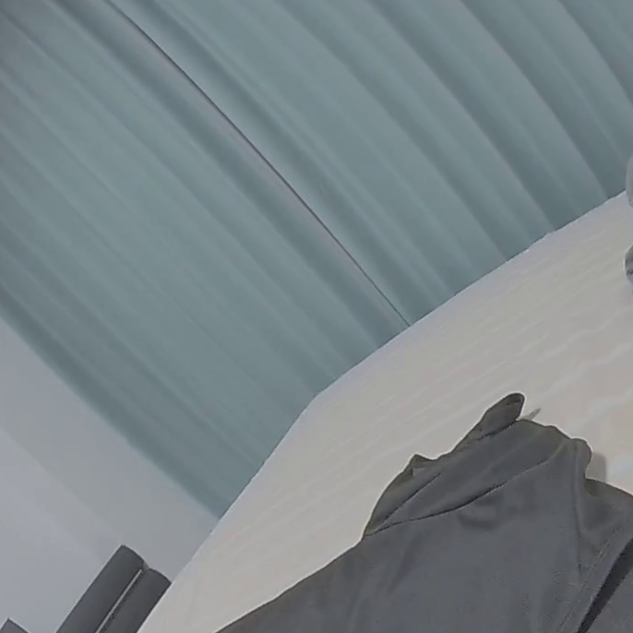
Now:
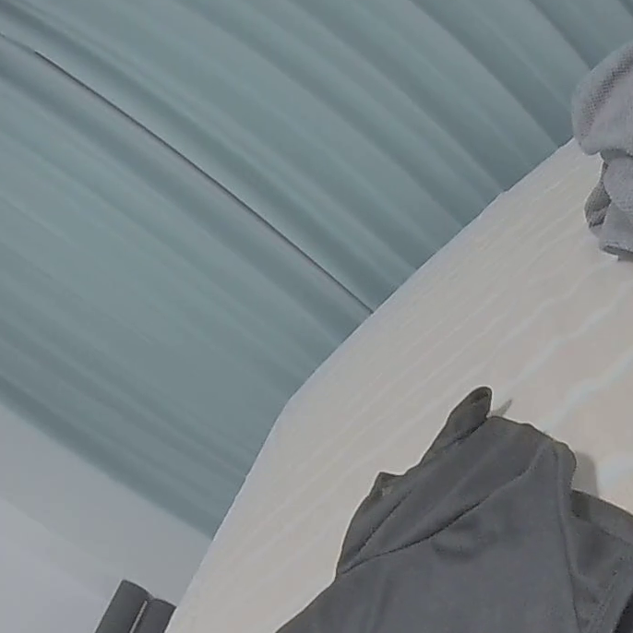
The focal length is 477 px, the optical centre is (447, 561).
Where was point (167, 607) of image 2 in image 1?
[160, 577]
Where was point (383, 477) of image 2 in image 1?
[417, 459]
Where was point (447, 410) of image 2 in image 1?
[482, 409]
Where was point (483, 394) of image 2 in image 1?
[516, 399]
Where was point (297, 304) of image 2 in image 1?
[339, 306]
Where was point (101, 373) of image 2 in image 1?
[137, 339]
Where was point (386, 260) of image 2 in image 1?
[427, 277]
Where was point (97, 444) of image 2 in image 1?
[120, 407]
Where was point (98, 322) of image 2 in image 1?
[143, 289]
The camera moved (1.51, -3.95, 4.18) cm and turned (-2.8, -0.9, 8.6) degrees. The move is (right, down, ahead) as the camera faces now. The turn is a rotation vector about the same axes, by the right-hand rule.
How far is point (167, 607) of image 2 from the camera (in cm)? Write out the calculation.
Match in image 1: (160, 577)
Lens distortion: too large to triangulate
Depth by eye ≈ 218.5 cm
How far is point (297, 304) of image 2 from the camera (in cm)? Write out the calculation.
Match in image 1: (339, 306)
Lens distortion: too large to triangulate
Depth by eye ≈ 150.1 cm
